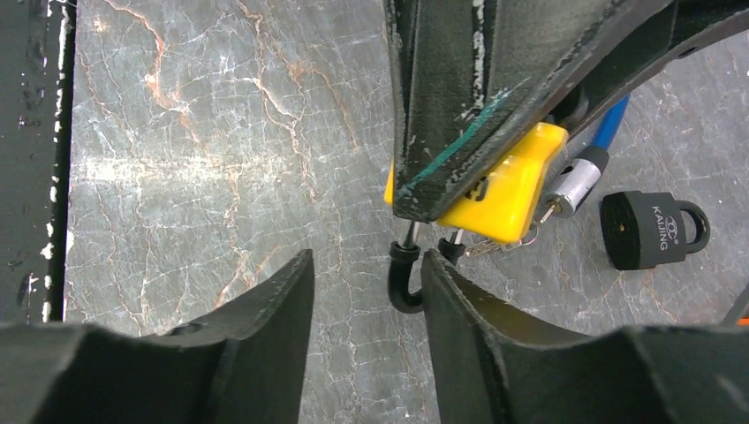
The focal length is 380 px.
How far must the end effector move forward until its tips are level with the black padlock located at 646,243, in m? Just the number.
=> 0.069
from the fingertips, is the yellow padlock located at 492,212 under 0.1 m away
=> yes
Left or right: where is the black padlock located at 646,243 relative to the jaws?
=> right
